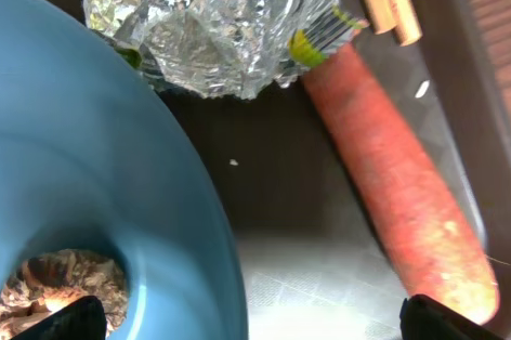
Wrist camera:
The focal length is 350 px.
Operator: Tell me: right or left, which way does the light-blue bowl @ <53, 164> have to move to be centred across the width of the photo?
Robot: Right
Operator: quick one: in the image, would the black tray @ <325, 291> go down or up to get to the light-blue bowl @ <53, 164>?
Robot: Up
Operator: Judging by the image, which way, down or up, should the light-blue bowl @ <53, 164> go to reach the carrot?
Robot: Down
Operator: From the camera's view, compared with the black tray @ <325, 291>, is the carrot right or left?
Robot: Right
